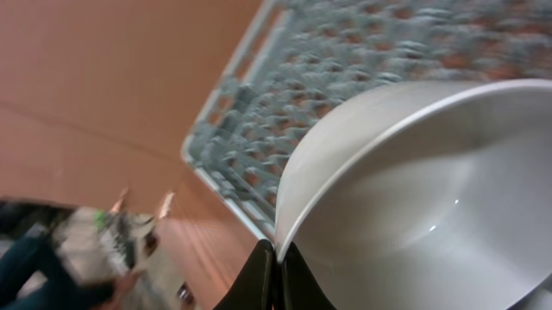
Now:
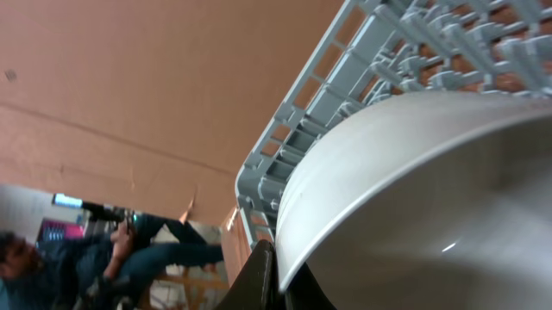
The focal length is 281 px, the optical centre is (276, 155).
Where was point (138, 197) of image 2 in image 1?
[63, 186]
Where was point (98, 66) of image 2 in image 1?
[26, 34]
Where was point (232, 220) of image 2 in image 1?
[167, 205]
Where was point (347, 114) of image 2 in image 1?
[276, 82]
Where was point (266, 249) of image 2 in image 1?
on the gripper
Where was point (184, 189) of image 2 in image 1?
[117, 174]
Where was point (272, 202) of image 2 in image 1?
[220, 165]
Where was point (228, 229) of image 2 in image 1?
[162, 216]
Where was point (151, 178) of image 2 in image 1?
[81, 164]
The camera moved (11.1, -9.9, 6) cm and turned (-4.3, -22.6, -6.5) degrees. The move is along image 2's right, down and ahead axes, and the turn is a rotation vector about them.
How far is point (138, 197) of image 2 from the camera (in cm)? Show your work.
In image 1: (63, 186)
Lens distortion: small
With the camera's turn undone = (63, 186) rotated by (4.3, 22.6, 6.5) degrees = (203, 147)
Shift in x = 203 − 138 = 65 px
Pixels from centre = 203 − 276 = -73 px
Depth = (focal length × move right − pixels from centre × move ahead) ÷ shift = (281 × 11.1 − (-73) × 6) ÷ 65 = (3119.1 − (-438)) ÷ 65 = 3557.1 ÷ 65 = 54.7 cm
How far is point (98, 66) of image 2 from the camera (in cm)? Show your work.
In image 1: (26, 34)
Lens distortion: small
With the camera's turn undone = (26, 34) rotated by (4.3, 22.6, 6.5) degrees = (187, 19)
Shift in x = 187 − 98 = 89 px
Pixels from centre = 187 − 276 = -89 px
Depth = (focal length × move right − pixels from centre × move ahead) ÷ shift = (281 × 11.1 − (-89) × 6) ÷ 89 = (3119.1 − (-534)) ÷ 89 = 3653.1 ÷ 89 = 41.0 cm
